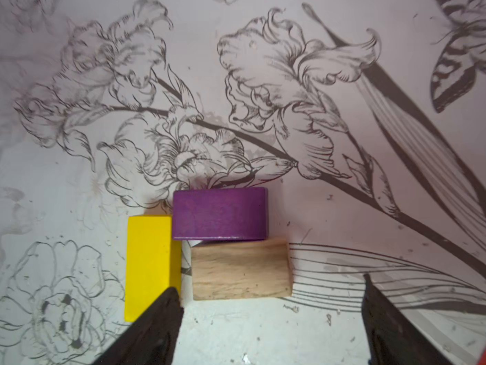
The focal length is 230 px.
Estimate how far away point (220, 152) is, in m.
0.161
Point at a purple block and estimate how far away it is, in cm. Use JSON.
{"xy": [223, 213], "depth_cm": 14.3}
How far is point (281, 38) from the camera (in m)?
0.162
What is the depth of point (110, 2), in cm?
18.5
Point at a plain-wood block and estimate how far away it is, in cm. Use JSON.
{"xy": [242, 269], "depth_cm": 13.8}
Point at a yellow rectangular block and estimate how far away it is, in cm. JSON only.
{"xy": [152, 249], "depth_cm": 14.7}
